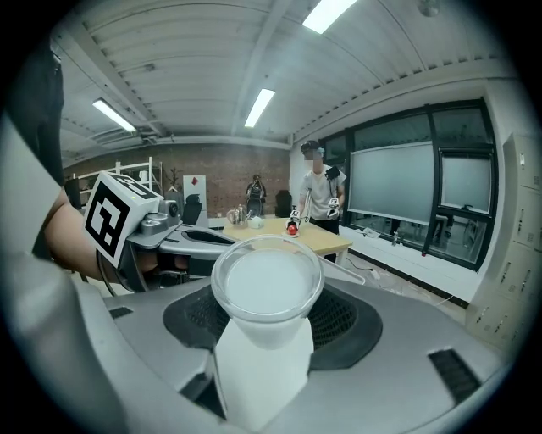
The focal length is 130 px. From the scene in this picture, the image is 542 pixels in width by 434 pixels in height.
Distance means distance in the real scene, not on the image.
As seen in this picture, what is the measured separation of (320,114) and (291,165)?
5.999 feet

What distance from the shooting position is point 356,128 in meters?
2.123

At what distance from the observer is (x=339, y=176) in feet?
3.829

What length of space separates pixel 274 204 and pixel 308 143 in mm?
3181

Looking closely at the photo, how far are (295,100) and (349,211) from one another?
2524mm

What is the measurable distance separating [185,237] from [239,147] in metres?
3.946

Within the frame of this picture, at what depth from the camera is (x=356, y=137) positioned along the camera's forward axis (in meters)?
2.242

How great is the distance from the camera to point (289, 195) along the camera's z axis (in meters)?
4.081

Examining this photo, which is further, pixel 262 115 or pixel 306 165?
pixel 306 165

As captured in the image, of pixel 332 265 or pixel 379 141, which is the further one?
pixel 379 141

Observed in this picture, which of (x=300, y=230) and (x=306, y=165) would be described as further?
(x=306, y=165)

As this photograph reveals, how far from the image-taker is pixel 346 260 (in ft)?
6.370

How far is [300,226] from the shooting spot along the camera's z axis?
135.6cm

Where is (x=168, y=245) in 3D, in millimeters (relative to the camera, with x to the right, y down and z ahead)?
(-91, 29, 94)

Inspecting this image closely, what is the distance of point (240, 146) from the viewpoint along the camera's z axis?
345.2 cm

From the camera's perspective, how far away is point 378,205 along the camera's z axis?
1950 millimetres

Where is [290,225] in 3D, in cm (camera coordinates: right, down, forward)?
(16.7, 10.7, 112.3)
